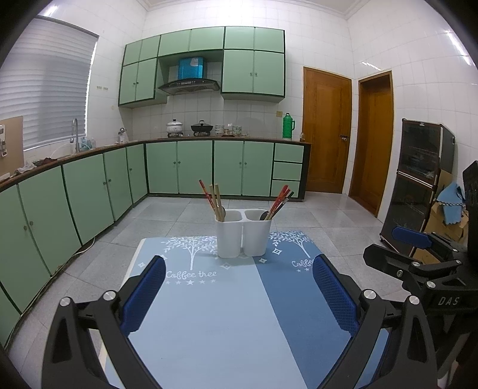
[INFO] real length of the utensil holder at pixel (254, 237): 136 mm
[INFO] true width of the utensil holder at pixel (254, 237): 72 mm
